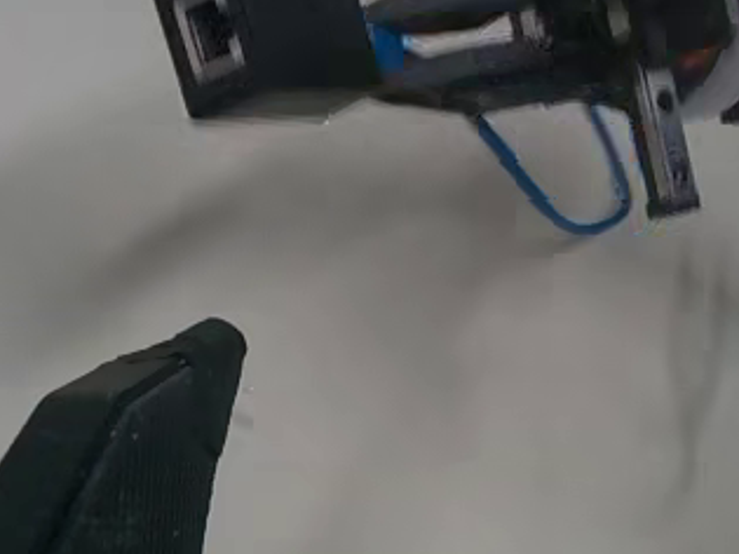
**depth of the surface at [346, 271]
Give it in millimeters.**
289 mm

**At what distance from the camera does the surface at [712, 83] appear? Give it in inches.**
10.7 in

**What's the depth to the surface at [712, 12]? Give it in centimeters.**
22.4 cm

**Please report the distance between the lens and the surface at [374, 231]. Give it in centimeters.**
30.8 cm

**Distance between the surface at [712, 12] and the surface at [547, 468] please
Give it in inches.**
5.5 in

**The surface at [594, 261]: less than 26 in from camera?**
Yes

